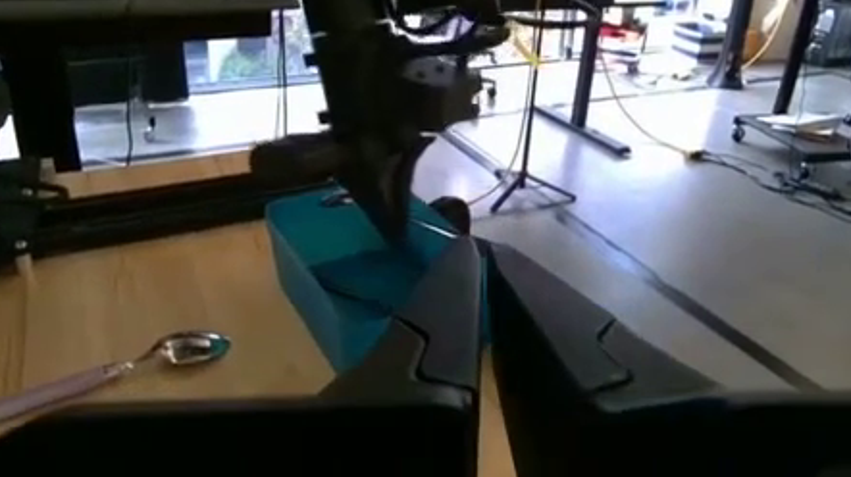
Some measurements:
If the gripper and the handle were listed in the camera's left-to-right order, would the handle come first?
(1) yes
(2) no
(1)
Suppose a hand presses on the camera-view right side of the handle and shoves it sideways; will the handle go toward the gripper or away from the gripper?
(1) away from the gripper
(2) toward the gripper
(1)
